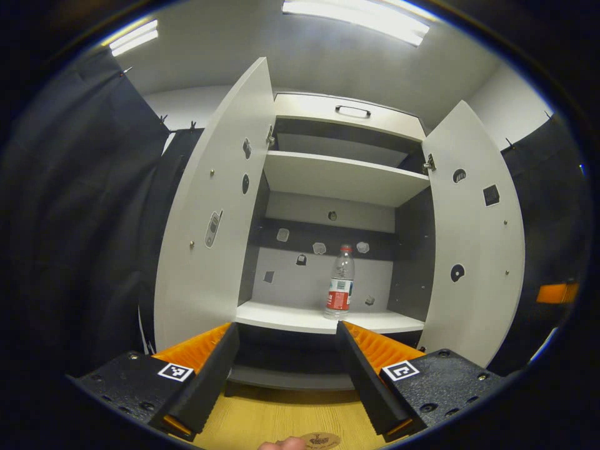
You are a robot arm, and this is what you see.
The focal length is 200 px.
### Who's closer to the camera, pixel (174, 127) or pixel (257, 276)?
pixel (257, 276)

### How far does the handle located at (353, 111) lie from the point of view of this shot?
50.3 cm

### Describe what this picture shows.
A wide-angle view past two black and orange gripper fingers shows an open white and grey cabinet with a clear plastic bottle with a red cap standing on one of its shelves.

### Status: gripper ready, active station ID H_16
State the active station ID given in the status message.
The active station ID is H_16.

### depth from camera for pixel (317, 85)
187.9 cm

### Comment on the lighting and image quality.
Lit by bright ceiling lights, with strong fisheye distortion and dark corners.

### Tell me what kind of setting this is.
It is an indoor space with dark curtains on the sides and an open cabinet in the middle.

